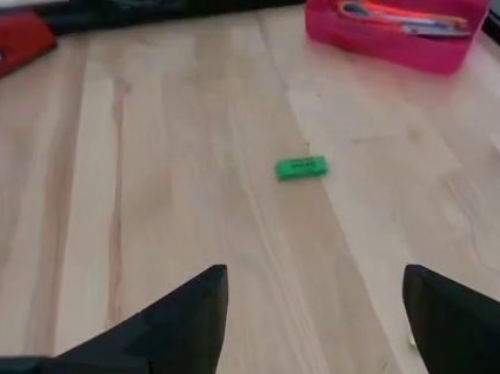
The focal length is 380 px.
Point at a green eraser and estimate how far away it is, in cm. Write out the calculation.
Pixel: (306, 166)
Edges: (275, 171), (325, 164)
Apparent size = sqrt((325 - 275)^2 + (171 - 164)^2) = 50 px
Actual size ≈ 4.9 cm
Distance = focal length * actual size / apparent size = 380 * 4.9 / 50 = 37.2 cm
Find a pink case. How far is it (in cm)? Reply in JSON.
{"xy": [432, 54], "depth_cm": 44.8}
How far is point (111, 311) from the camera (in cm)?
28.8
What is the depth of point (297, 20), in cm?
54.9
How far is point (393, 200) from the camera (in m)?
0.347
